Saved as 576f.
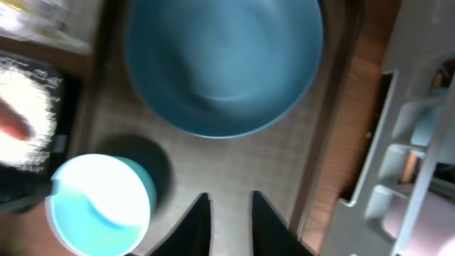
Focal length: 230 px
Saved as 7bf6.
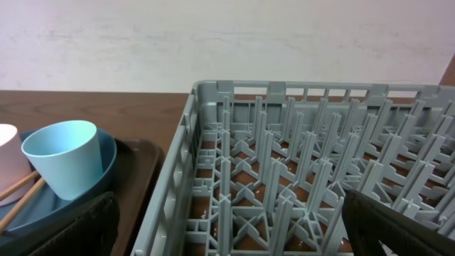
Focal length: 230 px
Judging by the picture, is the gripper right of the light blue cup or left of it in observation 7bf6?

right

